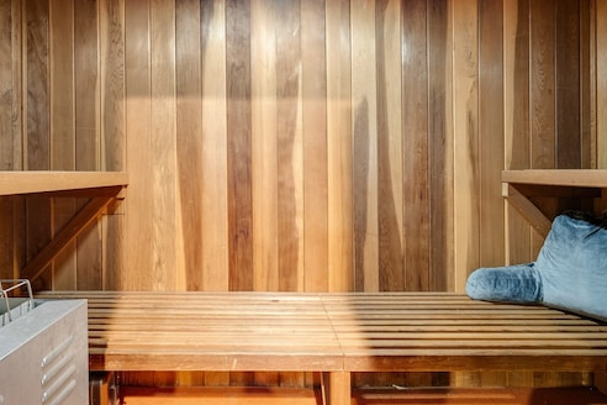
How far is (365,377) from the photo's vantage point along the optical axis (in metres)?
1.87

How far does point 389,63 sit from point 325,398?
118 cm

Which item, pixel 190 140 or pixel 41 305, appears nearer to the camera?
pixel 41 305

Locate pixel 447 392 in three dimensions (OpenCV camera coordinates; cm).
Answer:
(54, 71, 185)

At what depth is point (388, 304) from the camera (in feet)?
5.50

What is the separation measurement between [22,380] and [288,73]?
1.32m

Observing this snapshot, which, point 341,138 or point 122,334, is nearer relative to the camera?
point 122,334

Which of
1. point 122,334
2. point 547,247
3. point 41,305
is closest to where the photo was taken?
point 41,305

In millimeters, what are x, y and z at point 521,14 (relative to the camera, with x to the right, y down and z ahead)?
(810, -703, 1796)

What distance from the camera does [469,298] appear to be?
177 cm

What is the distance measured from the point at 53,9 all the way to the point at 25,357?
4.68ft

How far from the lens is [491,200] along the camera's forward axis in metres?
1.83

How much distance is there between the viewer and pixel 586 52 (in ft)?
5.97

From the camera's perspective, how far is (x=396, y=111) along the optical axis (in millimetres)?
1783

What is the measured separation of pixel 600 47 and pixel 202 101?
1474 millimetres

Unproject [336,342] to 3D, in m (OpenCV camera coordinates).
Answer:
(0.09, 0.38, 1.32)

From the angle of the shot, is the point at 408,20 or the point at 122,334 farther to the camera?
the point at 408,20

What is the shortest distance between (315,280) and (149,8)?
47.1 inches

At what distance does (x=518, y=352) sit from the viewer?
1.30m

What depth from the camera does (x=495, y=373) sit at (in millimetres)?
1874

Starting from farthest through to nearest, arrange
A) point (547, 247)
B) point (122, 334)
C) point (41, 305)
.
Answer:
1. point (547, 247)
2. point (122, 334)
3. point (41, 305)

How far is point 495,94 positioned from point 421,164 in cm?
38

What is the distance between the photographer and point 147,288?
179 cm
